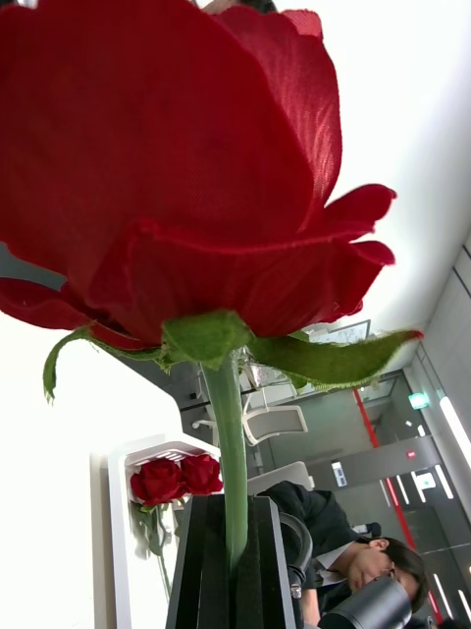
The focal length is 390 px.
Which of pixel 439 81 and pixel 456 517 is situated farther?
pixel 456 517

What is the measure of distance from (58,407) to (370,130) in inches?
86.87

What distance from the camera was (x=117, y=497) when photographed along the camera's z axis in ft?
1.721

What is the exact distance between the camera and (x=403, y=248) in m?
3.149

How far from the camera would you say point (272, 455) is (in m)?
4.897

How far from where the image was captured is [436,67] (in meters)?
1.887

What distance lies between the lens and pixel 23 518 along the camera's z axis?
1.303 ft

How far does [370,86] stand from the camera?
190.0cm

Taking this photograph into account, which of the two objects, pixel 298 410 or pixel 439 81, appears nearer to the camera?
pixel 439 81

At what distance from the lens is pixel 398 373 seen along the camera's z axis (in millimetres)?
5318

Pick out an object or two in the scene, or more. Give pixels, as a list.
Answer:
- rose stem (230,461)

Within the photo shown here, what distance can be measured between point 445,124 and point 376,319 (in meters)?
2.258

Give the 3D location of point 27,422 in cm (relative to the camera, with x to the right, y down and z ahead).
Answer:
(-24.0, 12.6, 44.7)

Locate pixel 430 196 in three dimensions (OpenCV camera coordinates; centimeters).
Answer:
(137.9, -83.2, 267.8)

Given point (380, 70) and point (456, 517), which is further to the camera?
point (456, 517)

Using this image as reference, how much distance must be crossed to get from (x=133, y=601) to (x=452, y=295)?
4.093m

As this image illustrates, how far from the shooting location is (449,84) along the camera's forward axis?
1.978m

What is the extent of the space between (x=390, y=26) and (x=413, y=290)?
2592 mm
